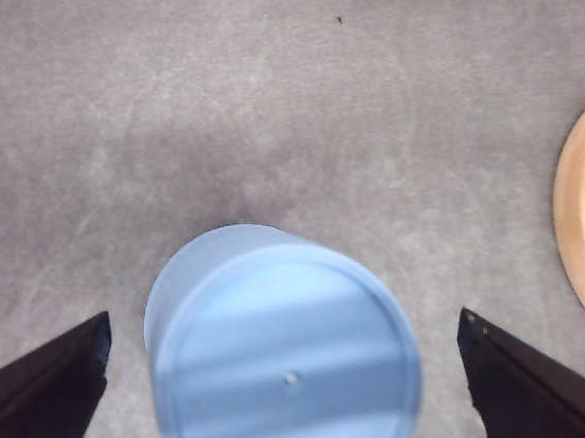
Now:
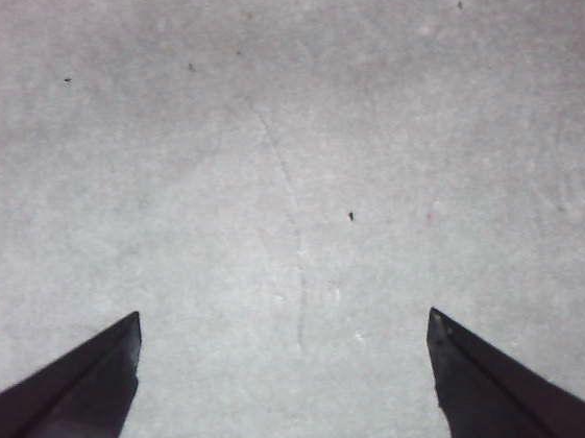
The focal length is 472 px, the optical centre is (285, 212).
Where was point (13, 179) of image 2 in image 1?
out of view
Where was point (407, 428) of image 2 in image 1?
out of view
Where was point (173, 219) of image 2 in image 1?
out of view
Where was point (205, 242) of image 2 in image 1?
out of view
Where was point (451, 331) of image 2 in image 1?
on the gripper
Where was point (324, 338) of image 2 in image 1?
out of view
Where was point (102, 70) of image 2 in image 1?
out of view
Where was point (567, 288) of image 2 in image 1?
out of view
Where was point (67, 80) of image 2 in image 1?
out of view
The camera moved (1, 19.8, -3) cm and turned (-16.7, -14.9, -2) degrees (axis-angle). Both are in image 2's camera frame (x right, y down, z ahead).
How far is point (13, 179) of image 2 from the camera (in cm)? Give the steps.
In image 1: out of view, so can't triangulate
Depth by eye ≈ 29.1 cm
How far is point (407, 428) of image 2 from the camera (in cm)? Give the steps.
In image 1: out of view, so can't triangulate
Depth by eye ≈ 29.4 cm
